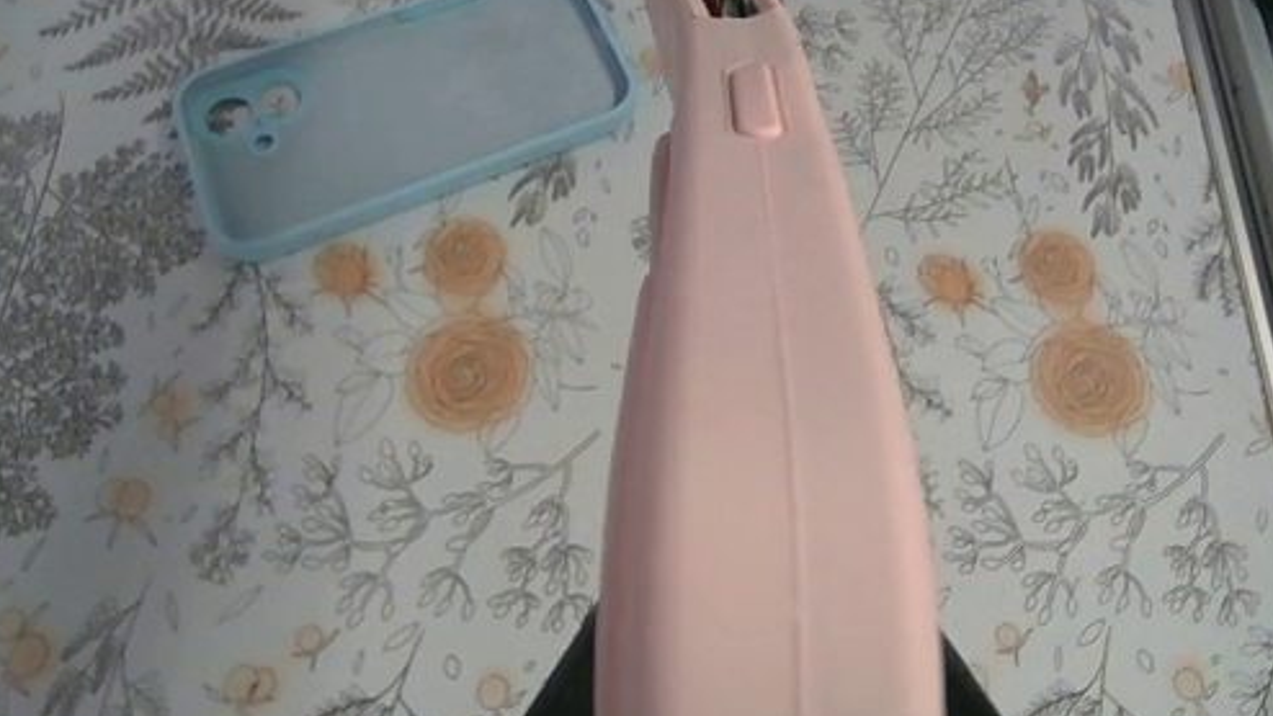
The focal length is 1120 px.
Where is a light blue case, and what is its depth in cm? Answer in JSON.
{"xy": [367, 117], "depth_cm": 39.6}
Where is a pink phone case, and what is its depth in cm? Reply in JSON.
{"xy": [769, 606], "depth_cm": 5.7}
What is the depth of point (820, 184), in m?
0.079
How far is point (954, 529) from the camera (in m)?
0.345
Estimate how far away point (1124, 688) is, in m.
0.327
